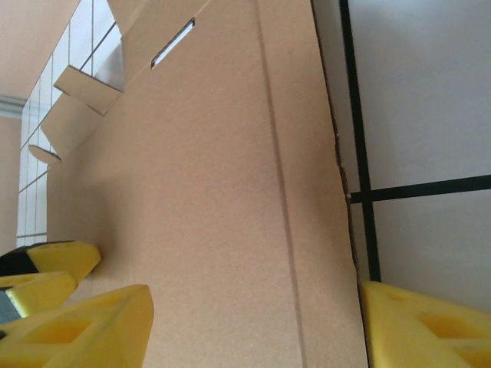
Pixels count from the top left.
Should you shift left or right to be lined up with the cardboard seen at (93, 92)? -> left
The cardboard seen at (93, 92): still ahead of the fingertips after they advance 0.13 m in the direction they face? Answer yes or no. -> yes
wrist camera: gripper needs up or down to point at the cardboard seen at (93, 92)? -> up
